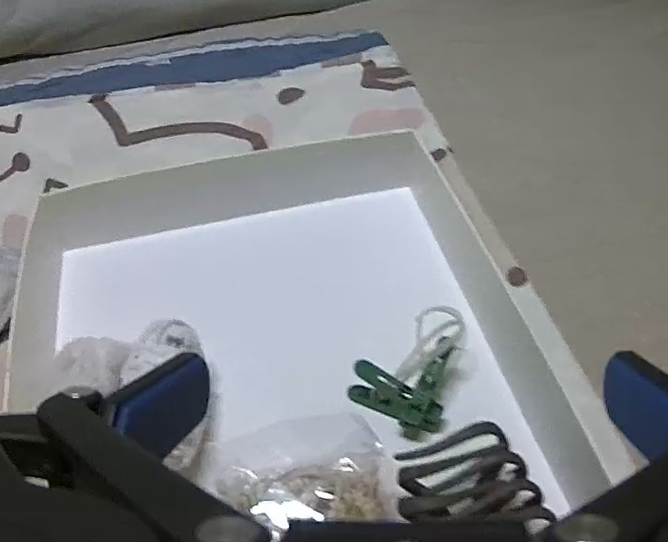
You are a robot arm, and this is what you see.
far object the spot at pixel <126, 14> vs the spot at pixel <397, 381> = the spot at pixel <126, 14>
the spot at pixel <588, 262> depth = 42.2 cm
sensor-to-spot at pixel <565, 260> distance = 42.5 cm
